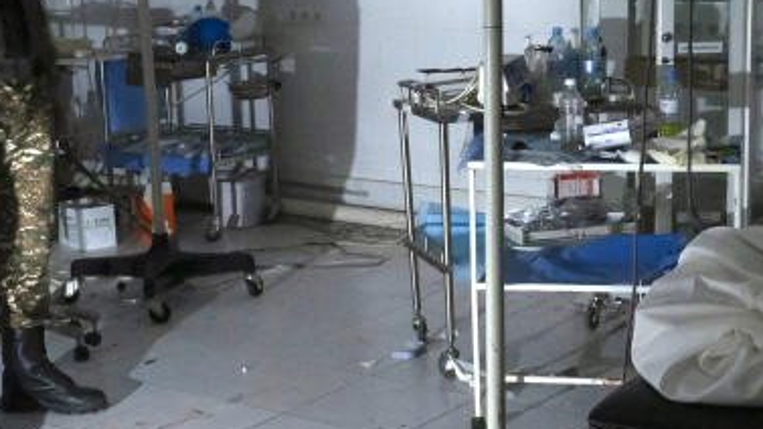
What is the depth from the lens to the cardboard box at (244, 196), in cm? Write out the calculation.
Edge pixels: (242, 170), (242, 229)
True size across the line of sight ~ 27.7 cm
Apparent size = 229 - 170 = 59 px
Focal length ~ 1300 px
Depth = focal length * true size / apparent size = 1300 * 27.7 / 59 = 610.3 cm
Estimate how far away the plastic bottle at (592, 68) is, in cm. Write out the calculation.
Edge pixels: (596, 26), (594, 100)
True size across the line of sight ~ 25.9 cm
Apparent size = sqrt((596 - 594)**2 + (100 - 26)**2) = 74 px
Depth = focal length * true size / apparent size = 1300 * 25.9 / 74 = 455.0 cm
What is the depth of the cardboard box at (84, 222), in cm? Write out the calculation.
Edge pixels: (58, 226), (117, 227)
True size across the line of sight ~ 25.5 cm
Apparent size = sqrt((117 - 58)**2 + (227 - 226)**2) = 59 px
Depth = focal length * true size / apparent size = 1300 * 25.5 / 59 = 561.9 cm
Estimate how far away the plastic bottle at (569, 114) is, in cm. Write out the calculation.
Edge pixels: (570, 78), (574, 150)
True size across the line of sight ~ 21.6 cm
Apparent size = sqrt((574 - 570)**2 + (150 - 78)**2) = 72 px
Depth = focal length * true size / apparent size = 1300 * 21.6 / 72 = 390.0 cm
